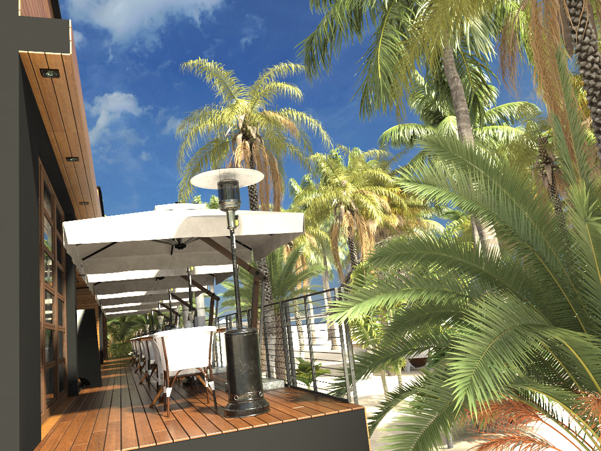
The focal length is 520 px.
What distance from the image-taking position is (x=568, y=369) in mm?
4666

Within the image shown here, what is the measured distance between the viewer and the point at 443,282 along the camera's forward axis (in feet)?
15.5

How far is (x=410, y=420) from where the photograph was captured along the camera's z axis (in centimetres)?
374

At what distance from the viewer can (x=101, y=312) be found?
2056cm

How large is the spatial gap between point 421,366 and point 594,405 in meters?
19.9

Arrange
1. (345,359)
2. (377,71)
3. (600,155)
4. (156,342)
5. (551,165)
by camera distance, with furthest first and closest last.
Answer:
(551,165), (377,71), (600,155), (156,342), (345,359)

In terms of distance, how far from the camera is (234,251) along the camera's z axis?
4813mm

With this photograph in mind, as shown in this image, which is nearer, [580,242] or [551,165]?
[580,242]

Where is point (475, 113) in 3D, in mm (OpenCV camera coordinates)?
(5059, -2941, 15026)

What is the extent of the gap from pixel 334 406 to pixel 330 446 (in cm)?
36

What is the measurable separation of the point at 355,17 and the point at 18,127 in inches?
498

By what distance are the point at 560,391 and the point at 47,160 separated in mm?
5629

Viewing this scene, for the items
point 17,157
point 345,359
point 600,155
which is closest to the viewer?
point 17,157

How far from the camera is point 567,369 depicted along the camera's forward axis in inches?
201

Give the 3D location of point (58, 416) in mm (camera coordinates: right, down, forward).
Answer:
(-2662, 2215, 5735)

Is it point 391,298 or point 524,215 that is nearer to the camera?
point 391,298

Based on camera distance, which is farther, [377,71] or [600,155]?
[377,71]

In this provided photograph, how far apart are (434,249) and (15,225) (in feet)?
13.3

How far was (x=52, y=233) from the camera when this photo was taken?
22.8 feet

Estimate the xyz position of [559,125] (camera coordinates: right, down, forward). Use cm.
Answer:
(293, -102, 590)

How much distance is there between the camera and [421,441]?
3.62m

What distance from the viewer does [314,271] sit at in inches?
845

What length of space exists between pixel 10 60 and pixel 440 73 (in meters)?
13.2
